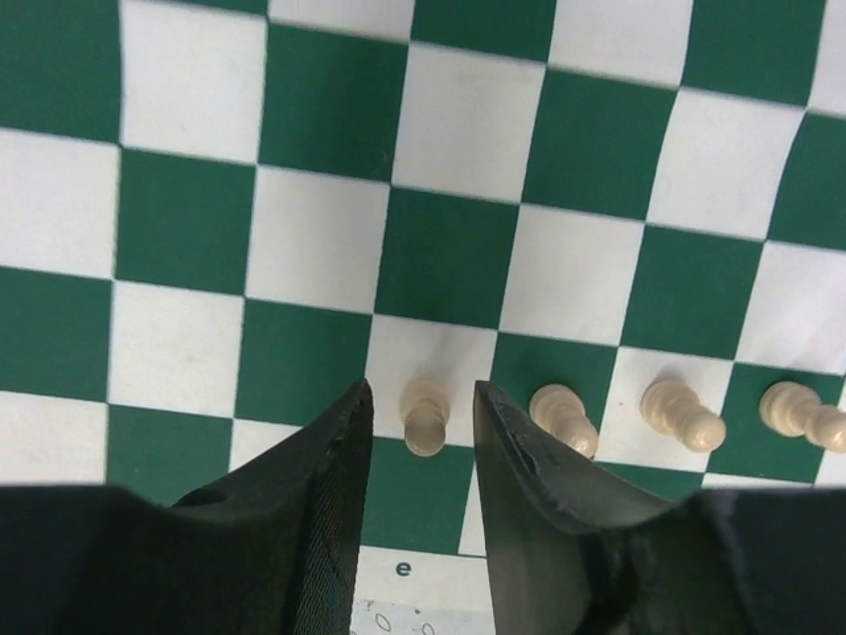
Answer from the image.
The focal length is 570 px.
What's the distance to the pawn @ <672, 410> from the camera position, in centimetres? 16.2 cm
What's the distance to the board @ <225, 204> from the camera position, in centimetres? 15.8 cm
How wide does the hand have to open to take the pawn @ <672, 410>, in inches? 0.5 in
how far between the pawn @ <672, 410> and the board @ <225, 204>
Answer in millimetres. 138 mm
